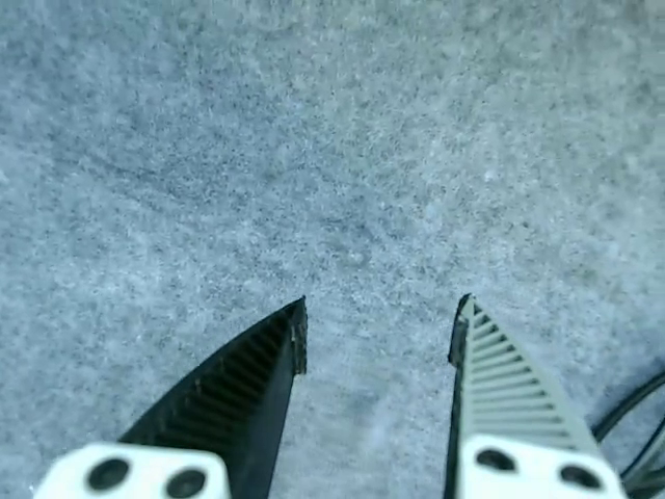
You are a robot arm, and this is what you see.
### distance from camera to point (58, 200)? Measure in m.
0.142 metres

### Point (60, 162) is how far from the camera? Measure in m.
0.141 metres

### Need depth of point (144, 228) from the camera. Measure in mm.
144 millimetres

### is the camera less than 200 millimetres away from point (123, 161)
yes

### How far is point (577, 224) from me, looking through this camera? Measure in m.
0.149 metres

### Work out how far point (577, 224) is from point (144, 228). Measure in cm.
13.5 centimetres

